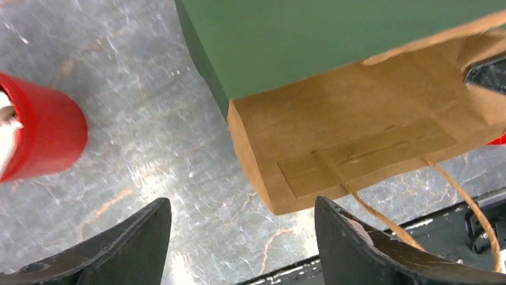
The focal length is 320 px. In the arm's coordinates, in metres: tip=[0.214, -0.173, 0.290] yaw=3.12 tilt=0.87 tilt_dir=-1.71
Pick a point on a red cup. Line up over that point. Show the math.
Red cup: pixel (54, 132)
Where the gripper would land: (215, 175)
Gap right in the picture ≈ -0.160 m
Gap up in the picture ≈ 0.049 m
Picture right, in the arm's axes = (cos(yaw), sin(yaw)) = (cos(3.12), sin(3.12)) = (-1.000, 0.022)
Picture up, in the arm's axes = (-sin(yaw), cos(yaw)) = (-0.022, -1.000)
Move = gap right × picture right + gap up × picture up = -0.160 × (-1.000, 0.022) + 0.049 × (-0.022, -1.000) = (0.159, -0.053) m
Goal = tip + move = (0.214, -0.173) + (0.159, -0.053) = (0.373, -0.226) m
Length of the move = √(0.159² + (-0.053)²) = 0.168 m
Already lined up (within 0.02 m)? 0.168 ≥ 0.02, so no
